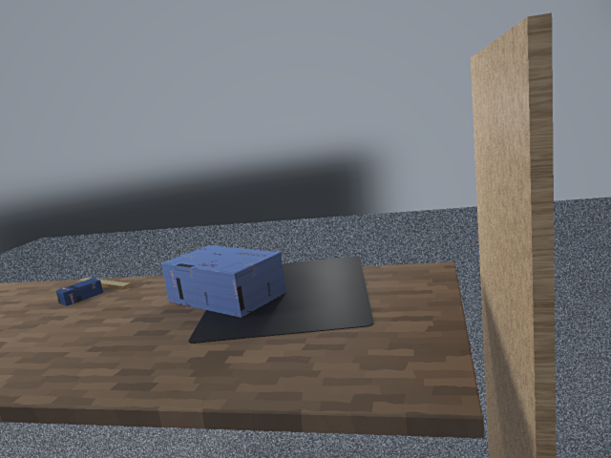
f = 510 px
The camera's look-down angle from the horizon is 13°.
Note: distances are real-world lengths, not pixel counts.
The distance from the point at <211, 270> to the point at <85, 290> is 38.4 centimeters.
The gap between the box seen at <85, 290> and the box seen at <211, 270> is 22.1 centimeters.
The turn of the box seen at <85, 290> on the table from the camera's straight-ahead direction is 43°.
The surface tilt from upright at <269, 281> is 0°.
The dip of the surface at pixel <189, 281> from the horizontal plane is 90°.
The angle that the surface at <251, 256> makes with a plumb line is 90°.
